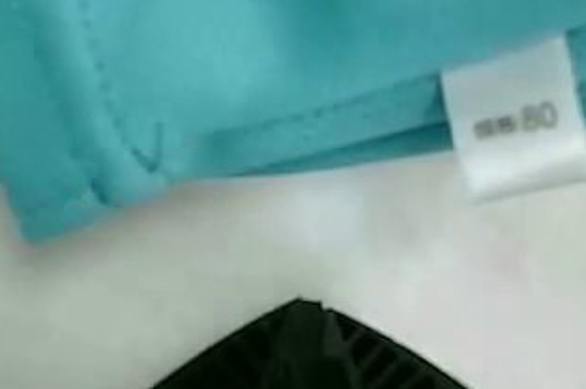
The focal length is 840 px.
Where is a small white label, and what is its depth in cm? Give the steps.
Pixel: (519, 131)
Endpoints: (502, 57), (531, 189)
Size in the image = √((531 - 502)² + (189 - 57)²) = 135 px
True size ≈ 1.7 cm
Depth = focal length × true size / size in the image = 840 × 1.7 / 135 = 10.6 cm
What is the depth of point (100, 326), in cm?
12.7
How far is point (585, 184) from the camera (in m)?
0.116
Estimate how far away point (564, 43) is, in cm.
10.5
